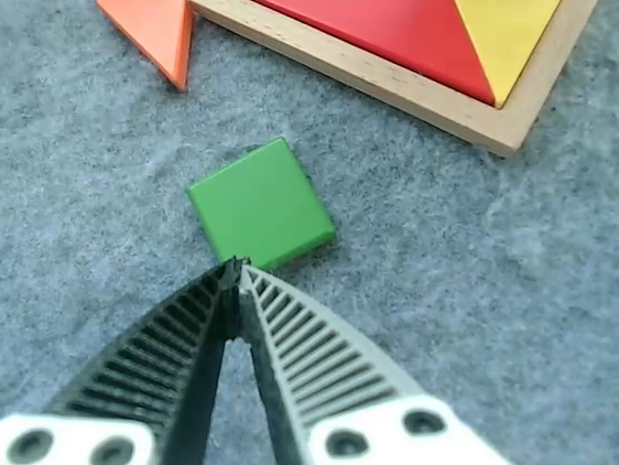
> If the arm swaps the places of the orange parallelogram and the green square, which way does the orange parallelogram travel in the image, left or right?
right
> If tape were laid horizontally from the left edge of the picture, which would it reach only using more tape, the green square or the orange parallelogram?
the green square
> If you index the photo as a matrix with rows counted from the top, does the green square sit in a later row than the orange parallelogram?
yes
